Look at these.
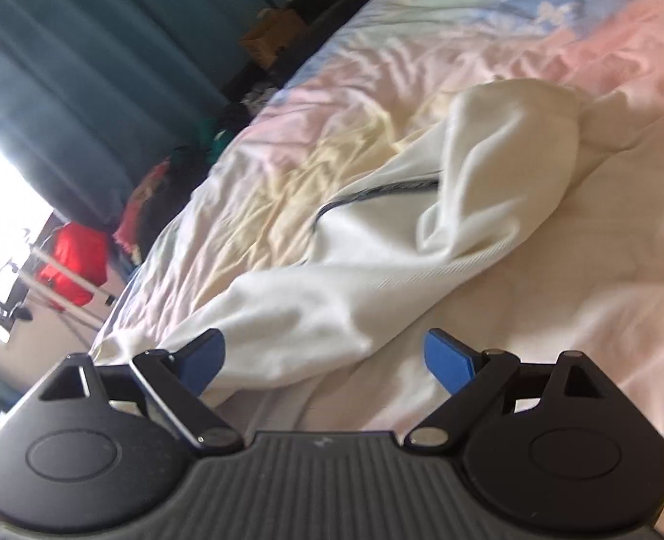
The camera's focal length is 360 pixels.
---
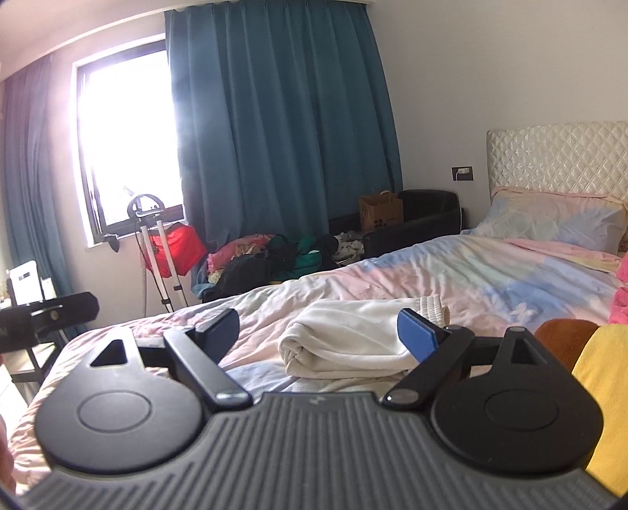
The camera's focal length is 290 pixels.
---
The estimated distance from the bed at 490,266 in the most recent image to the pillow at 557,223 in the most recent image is thirty-five centimetres.
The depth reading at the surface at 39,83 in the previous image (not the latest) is one hundred five centimetres.
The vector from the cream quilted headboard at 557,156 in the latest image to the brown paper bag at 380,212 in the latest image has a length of one hundred fifteen centimetres.
